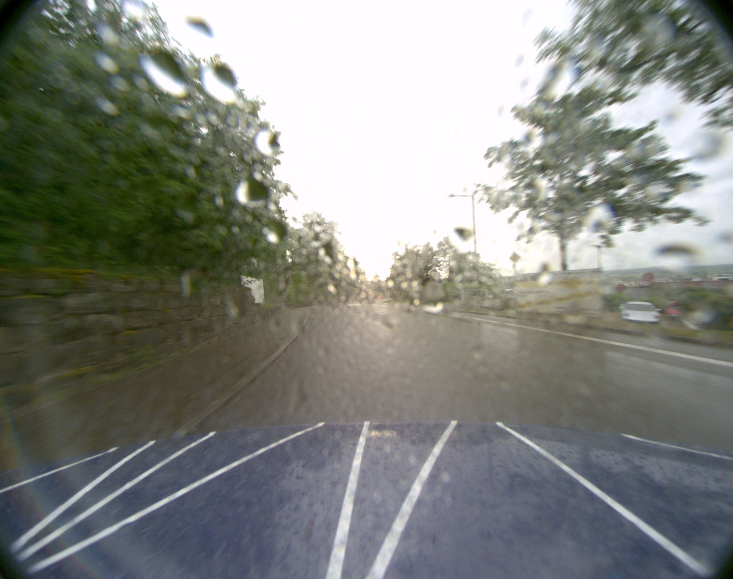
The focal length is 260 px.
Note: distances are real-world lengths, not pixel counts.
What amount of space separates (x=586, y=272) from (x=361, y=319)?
35.5 ft

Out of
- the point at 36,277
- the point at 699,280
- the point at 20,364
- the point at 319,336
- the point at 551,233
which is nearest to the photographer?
the point at 20,364

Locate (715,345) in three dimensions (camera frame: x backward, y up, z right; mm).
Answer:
(-5383, -1121, 7275)

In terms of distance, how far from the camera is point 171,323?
710 centimetres

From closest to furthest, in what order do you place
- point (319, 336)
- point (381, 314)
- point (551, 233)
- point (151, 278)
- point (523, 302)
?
point (151, 278), point (319, 336), point (523, 302), point (551, 233), point (381, 314)

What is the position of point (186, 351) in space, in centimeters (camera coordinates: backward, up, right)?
(-715, -164, -503)

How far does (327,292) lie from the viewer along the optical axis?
6469cm

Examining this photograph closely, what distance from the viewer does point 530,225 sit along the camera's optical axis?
13.4 m

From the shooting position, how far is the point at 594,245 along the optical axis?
12.6m

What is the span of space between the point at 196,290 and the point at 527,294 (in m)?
13.4

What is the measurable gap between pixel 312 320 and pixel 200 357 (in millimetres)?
9583

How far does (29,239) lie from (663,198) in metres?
18.6

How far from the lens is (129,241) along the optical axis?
7.58 metres

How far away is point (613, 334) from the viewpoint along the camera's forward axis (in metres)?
7.35

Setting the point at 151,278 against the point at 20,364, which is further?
the point at 151,278

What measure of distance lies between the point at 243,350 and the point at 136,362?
2.46 m

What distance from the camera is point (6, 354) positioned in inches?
145

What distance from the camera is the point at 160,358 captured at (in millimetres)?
6269

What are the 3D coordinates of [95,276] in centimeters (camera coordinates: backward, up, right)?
(-578, 36, -612)

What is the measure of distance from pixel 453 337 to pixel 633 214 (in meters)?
8.67

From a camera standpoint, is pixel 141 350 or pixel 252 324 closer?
pixel 141 350

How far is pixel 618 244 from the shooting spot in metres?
10.6

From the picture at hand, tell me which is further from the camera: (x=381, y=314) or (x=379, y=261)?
(x=379, y=261)
